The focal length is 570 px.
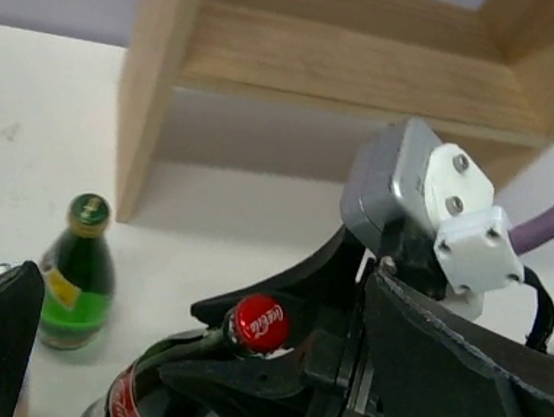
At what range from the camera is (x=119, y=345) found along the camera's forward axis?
51.6cm

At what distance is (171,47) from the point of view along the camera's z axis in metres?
0.415

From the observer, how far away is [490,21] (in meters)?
0.665

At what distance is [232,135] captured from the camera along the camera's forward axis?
2.376 feet

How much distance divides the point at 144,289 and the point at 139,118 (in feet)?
0.567

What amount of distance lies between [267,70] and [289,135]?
0.288 metres

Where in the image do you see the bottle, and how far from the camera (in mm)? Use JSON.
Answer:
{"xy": [142, 403], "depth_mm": 321}

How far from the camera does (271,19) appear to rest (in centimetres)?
52.1

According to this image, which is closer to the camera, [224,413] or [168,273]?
[224,413]

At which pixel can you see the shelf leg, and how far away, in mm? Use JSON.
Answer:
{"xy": [168, 51], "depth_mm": 418}

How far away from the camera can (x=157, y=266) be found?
57.8cm

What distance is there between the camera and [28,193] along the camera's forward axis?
567mm

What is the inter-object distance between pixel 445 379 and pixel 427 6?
0.617m

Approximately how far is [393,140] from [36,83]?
578mm

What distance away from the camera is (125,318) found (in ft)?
1.745

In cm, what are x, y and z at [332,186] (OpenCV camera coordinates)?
(7.0, -2.8, 74.0)

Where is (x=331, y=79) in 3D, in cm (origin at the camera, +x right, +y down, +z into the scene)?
(4.6, -11.3, 50.3)

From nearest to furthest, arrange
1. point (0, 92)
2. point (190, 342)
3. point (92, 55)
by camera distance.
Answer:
point (190, 342)
point (0, 92)
point (92, 55)

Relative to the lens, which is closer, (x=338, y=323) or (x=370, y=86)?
(x=338, y=323)
